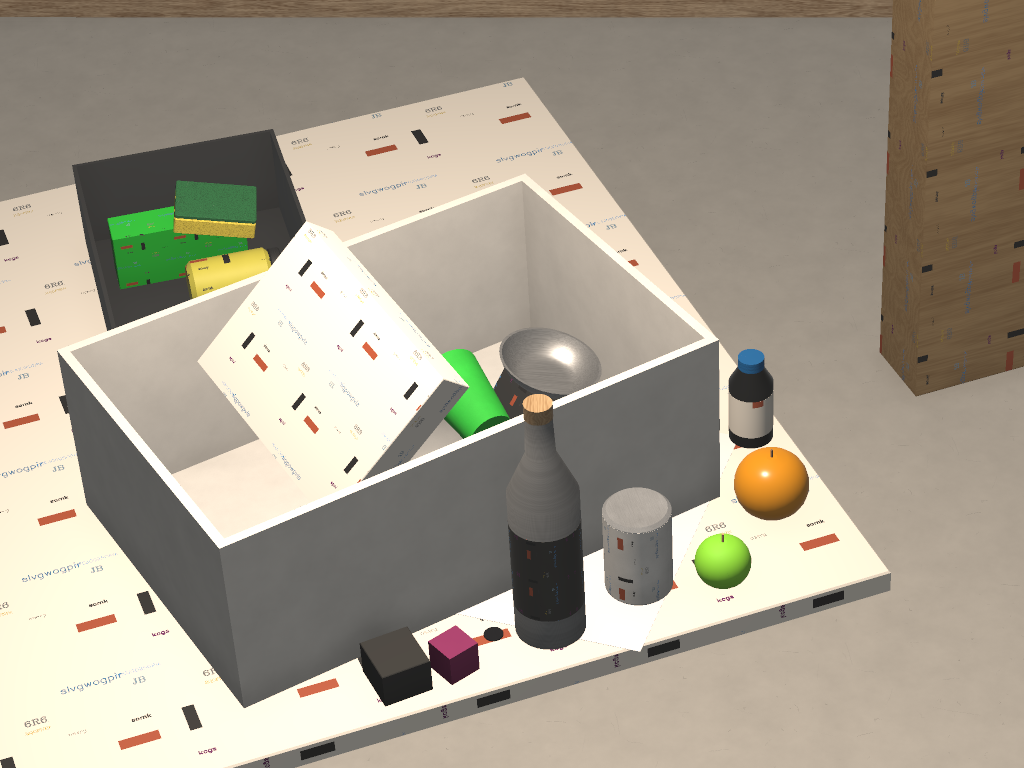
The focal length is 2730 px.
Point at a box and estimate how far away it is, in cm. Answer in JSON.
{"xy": [396, 666], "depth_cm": 281.3}
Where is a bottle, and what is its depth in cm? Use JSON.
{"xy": [751, 401], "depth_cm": 308.8}
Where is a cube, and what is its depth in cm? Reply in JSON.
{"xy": [454, 655], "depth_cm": 282.8}
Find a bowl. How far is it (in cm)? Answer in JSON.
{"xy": [549, 361], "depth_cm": 306.2}
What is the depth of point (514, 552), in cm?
282.2
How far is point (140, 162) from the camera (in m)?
3.479
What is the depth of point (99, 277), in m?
3.260
